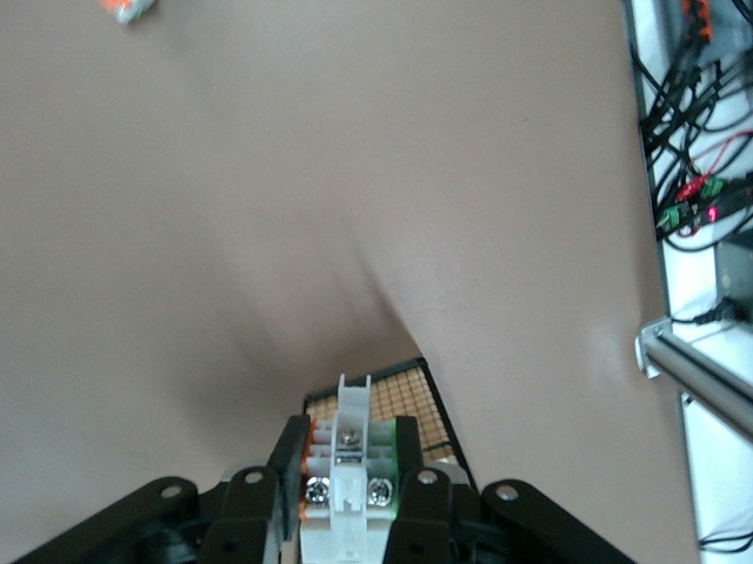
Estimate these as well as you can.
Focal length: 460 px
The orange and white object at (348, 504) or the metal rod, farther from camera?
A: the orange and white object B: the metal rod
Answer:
B
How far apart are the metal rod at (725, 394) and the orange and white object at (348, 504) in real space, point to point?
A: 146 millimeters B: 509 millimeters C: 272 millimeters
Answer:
B
